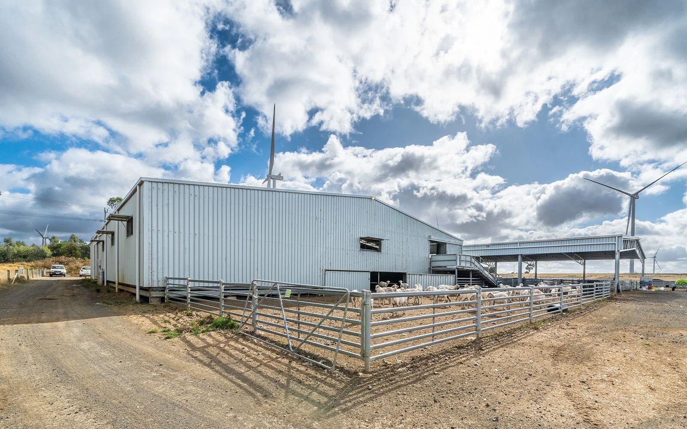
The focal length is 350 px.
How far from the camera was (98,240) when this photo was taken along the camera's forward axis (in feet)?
107

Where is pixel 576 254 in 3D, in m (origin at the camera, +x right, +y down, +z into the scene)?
(21.72, 3.70, 32.94)

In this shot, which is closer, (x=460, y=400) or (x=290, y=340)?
(x=460, y=400)

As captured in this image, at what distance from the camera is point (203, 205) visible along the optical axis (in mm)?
16703

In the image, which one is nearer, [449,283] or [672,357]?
[672,357]

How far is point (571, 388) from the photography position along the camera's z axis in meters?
5.76

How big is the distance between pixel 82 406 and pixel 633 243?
40.9 m

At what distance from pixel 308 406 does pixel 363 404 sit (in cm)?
77

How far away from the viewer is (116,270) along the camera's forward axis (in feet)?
71.1

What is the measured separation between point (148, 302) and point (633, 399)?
1657cm

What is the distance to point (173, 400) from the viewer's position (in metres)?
5.00

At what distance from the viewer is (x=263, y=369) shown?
6371mm

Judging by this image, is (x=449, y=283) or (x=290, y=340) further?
(x=449, y=283)

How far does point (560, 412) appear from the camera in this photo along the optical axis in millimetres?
4848

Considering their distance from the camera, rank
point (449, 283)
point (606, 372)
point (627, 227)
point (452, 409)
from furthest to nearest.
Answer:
point (627, 227) > point (449, 283) > point (606, 372) > point (452, 409)

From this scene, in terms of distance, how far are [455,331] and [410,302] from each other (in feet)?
23.9

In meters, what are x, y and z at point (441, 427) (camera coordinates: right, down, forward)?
(1.21, 2.63, 4.36)

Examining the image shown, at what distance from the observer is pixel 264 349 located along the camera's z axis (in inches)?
302

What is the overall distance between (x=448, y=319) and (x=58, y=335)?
1171 centimetres

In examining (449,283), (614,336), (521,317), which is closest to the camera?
(614,336)

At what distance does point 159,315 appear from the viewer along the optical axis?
12.2 m

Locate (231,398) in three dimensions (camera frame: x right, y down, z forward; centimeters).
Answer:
(-161, 265, 507)

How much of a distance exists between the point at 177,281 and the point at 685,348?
685 inches
